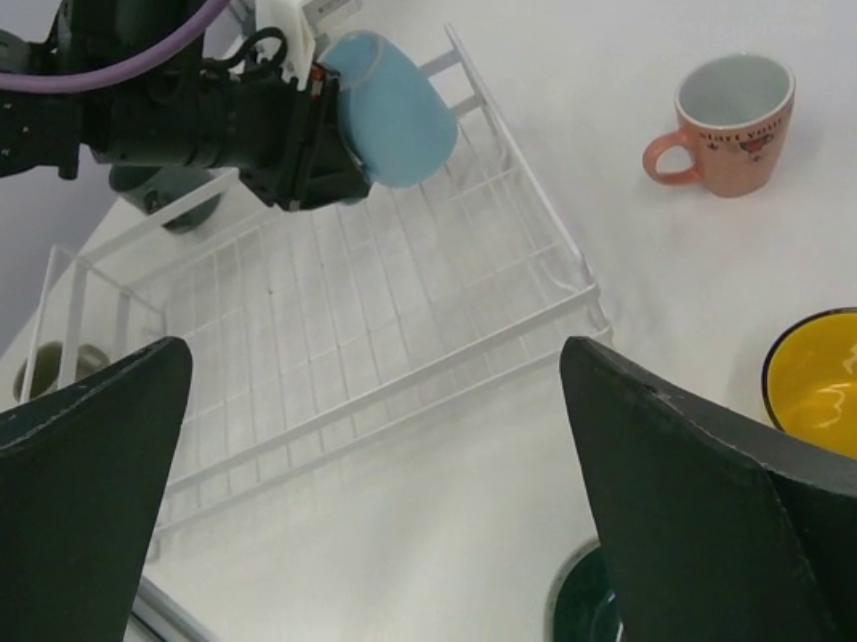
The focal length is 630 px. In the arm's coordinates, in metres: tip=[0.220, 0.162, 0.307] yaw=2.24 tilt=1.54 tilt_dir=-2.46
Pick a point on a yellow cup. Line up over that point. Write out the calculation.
Yellow cup: pixel (832, 370)
Where the gripper would land: (587, 585)
Offset right in the picture ≈ 0.157 m
Offset up in the picture ≈ 0.089 m
Picture right, in the arm's axes = (cos(yaw), sin(yaw)) = (cos(2.24), sin(2.24)) = (-0.620, 0.784)
Picture up, in the arm's axes = (-sin(yaw), cos(yaw)) = (-0.784, -0.620)
Move = offset right * picture right + offset up * picture up = 0.157 * (-0.620, 0.784) + 0.089 * (-0.784, -0.620) = (-0.167, 0.068) m
Goal = tip + move = (0.220, 0.162) + (-0.167, 0.068) = (0.053, 0.230) m
Length of the move = sqrt((-0.167)^2 + 0.068^2) = 0.180 m
Lined up to begin with (within 0.02 m)? 0.180 >= 0.02, so no
